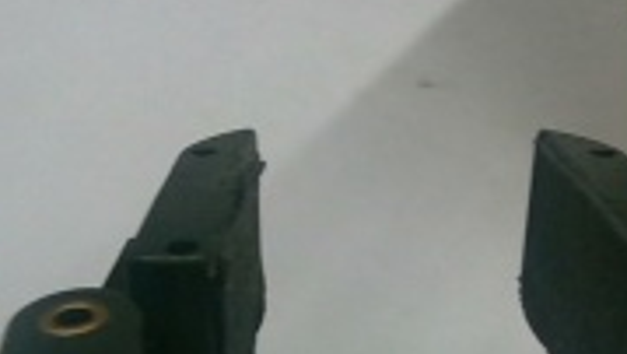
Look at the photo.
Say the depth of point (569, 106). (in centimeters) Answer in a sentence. Its depth is about 22.4 centimetres.
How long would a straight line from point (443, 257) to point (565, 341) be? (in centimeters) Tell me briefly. 9.5 centimetres or so.
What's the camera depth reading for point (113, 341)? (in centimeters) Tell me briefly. 7.3 centimetres, roughly.
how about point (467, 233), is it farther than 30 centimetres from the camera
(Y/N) N
